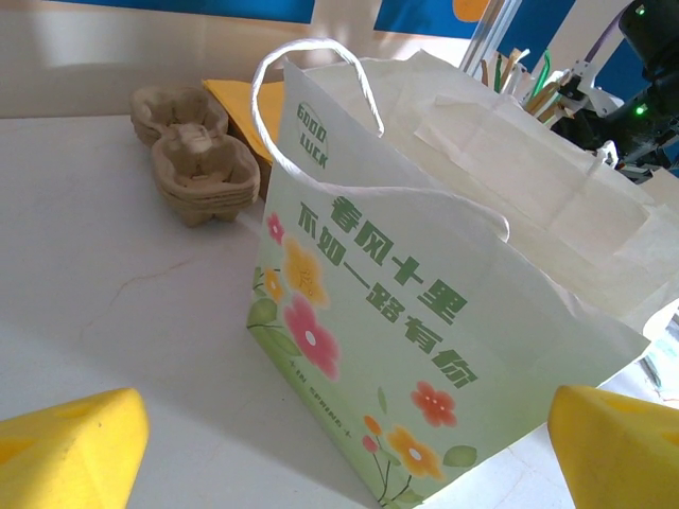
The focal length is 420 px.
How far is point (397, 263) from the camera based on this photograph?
0.671 feet

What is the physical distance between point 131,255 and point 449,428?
34.9 cm

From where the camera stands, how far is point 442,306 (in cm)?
19.4

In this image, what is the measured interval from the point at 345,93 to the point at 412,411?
0.189 m

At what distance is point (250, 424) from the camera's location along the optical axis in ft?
1.119

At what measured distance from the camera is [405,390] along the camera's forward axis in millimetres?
243

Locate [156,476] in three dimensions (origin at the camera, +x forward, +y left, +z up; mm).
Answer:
(298, 133, -161)

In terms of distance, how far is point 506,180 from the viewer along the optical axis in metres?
0.280

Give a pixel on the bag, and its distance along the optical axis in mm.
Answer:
(424, 319), 207 mm

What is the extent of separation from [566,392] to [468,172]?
0.746 feet

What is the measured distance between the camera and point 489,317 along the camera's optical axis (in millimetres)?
177

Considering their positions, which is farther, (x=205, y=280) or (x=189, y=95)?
(x=189, y=95)

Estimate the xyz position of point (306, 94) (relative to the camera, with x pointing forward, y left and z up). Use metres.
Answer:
(0.212, 0.017, 0.081)

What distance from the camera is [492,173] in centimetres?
28.5

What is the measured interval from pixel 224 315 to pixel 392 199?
26.7 cm

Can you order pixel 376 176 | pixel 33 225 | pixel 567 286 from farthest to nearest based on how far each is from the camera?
pixel 33 225
pixel 567 286
pixel 376 176

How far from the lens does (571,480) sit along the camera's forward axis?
3.44 inches

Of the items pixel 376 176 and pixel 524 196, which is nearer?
pixel 376 176
